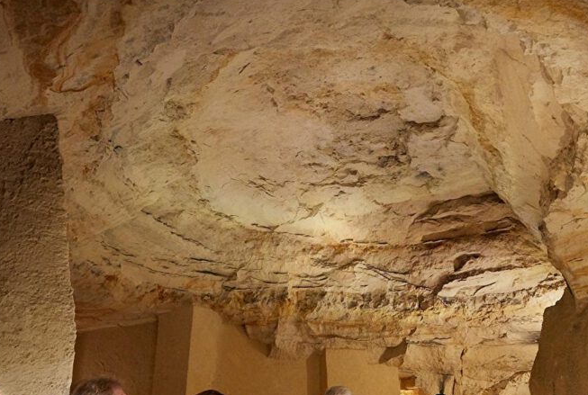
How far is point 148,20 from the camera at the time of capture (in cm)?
374

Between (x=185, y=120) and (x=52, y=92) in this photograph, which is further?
(x=185, y=120)

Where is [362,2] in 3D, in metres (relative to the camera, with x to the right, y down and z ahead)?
(0.36, -1.01, 3.97)

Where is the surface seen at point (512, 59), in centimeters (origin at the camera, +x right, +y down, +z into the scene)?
(123, -78, 424)

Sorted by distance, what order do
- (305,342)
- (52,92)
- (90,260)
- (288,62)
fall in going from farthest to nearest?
1. (305,342)
2. (90,260)
3. (288,62)
4. (52,92)

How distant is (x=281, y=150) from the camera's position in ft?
19.3

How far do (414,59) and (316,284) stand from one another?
350cm

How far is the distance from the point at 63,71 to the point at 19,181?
56cm

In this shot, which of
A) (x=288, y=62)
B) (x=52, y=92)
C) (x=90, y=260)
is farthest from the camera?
(x=90, y=260)

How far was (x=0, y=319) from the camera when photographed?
10.8ft

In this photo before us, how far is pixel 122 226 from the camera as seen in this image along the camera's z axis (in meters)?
6.33

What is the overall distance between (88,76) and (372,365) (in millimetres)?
5214

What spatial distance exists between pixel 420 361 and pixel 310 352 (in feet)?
5.59

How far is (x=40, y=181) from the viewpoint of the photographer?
142 inches

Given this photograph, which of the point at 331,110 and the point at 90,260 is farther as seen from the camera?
the point at 90,260

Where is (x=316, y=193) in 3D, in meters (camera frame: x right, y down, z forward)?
(0.19, -0.03, 6.51)

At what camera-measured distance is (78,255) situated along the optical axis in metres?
6.59

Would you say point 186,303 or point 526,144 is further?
point 186,303

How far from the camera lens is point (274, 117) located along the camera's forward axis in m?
5.44

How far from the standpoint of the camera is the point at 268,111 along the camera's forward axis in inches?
211

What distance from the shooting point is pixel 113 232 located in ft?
21.0

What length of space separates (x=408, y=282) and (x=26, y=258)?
4.90m

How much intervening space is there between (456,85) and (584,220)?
148 cm
